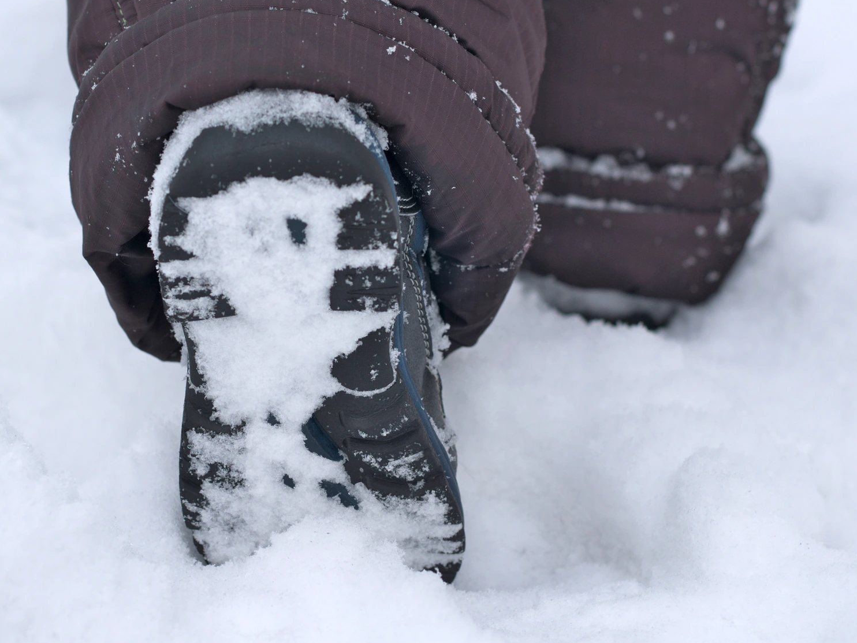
**Looking at this photo, what's the depth of the winter boot located at (303, 333) (m)? Format: JSON**
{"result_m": 0.330}

**I need to know if the black rubber sole located at (366, 371) is closer than 0.6 metres to the camera. Format: JSON**
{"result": true}

**Let me check the distance from the winter boot located at (303, 333) to the black rubber sole located at (366, 371). Use m. Format: JSON**
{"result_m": 0.022}

**What's the range from the camera to the surface at (304, 588) (m)? Format: JSON**
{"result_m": 0.322}

**I need to know: is the surface at (336, 370) over 0.76 metres from the camera? Format: JSON**
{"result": false}

**The surface at (222, 430) to the surface at (304, 588), how far (m)? Format: JSON**
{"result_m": 0.056}

